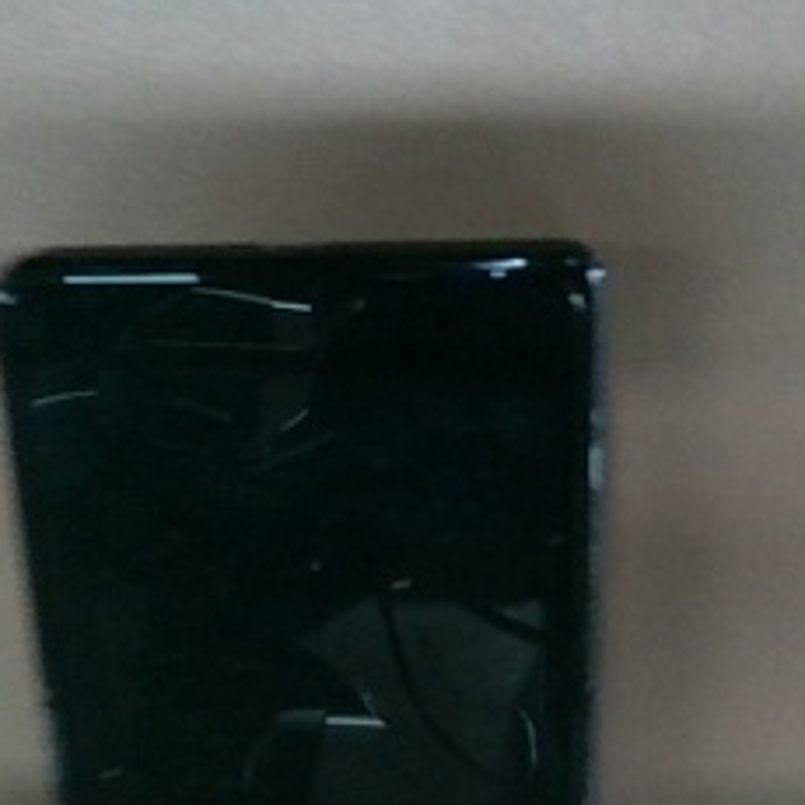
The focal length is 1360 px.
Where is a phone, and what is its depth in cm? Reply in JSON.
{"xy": [306, 463], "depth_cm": 16.0}
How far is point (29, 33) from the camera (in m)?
0.153
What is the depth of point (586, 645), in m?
0.169
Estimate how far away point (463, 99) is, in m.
0.156
